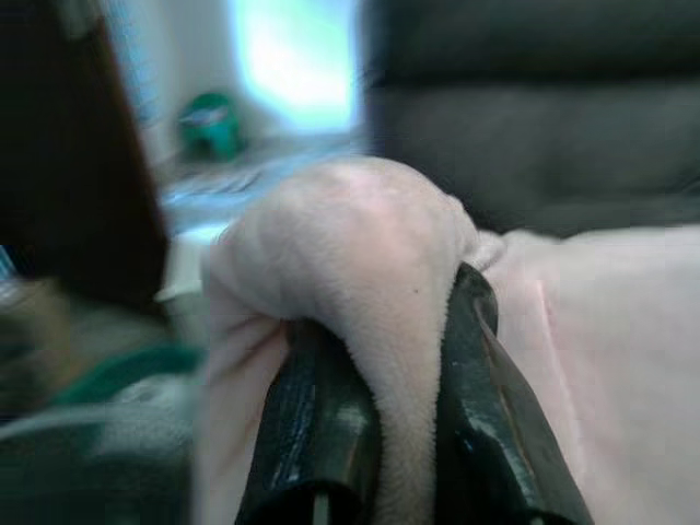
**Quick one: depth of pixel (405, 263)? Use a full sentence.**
In this image, the depth of pixel (405, 263) is roughly 6.2 cm.

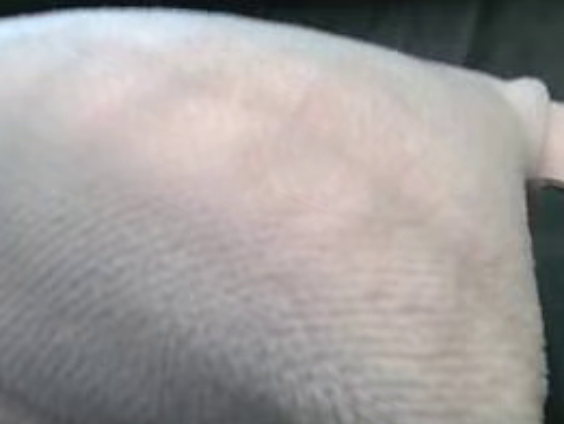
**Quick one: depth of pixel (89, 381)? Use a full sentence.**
In this image, the depth of pixel (89, 381) is roughly 6.0 cm.

